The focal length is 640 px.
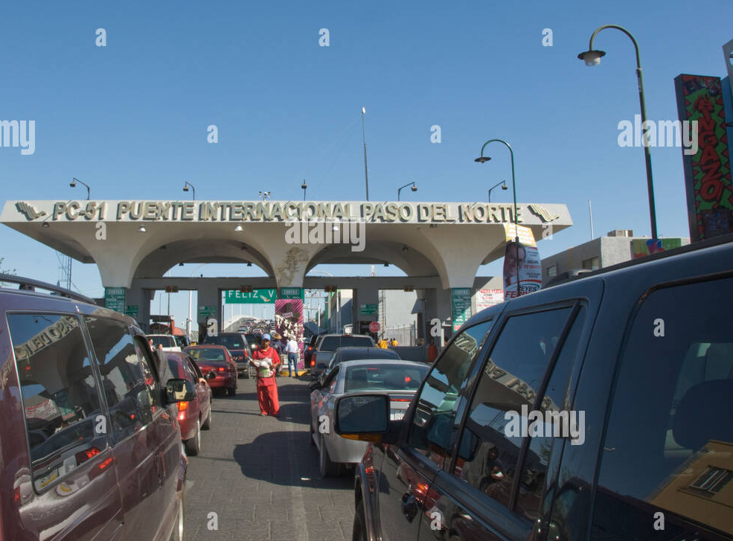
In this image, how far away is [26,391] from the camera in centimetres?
209

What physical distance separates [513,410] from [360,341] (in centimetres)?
1995

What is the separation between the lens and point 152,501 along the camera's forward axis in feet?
11.5

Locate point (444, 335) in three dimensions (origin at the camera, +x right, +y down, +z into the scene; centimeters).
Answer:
(417, 353, 3475)

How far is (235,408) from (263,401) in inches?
81.6

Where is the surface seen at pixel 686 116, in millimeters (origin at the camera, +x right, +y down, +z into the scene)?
(7975, -3855, 16493)

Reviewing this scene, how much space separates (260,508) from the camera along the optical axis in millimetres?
6862

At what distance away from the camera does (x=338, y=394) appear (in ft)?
27.8

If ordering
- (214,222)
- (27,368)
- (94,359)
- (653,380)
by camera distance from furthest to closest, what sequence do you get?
(214,222)
(94,359)
(27,368)
(653,380)

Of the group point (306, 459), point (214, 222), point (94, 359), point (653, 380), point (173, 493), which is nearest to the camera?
point (653, 380)

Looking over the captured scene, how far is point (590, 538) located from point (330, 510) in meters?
5.85

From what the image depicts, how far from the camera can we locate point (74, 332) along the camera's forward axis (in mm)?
2833

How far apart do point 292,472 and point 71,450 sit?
6694mm

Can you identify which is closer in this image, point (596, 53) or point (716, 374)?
point (716, 374)

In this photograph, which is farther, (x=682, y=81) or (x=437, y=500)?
(x=682, y=81)

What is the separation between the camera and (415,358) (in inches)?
1322

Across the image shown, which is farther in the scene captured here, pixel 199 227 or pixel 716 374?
pixel 199 227

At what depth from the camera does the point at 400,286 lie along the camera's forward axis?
40105 mm

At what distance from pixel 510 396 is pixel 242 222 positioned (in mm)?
29358

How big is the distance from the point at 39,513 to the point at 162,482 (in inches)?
81.9

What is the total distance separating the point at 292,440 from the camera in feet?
37.4

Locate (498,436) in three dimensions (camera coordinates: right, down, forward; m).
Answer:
(0.43, 0.54, 2.13)

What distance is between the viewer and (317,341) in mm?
25553
